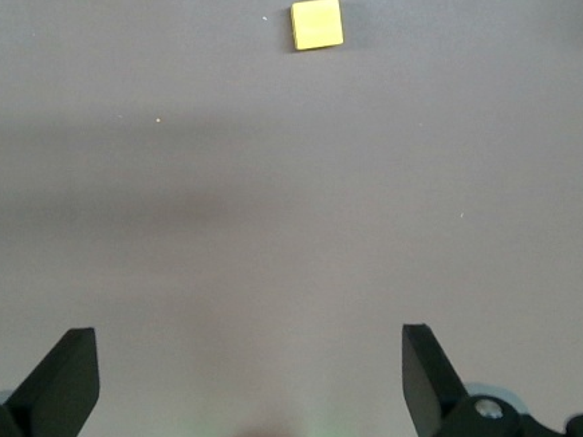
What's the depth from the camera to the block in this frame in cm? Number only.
56

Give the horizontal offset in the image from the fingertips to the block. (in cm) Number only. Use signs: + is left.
-5

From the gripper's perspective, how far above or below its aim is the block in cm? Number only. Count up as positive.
15

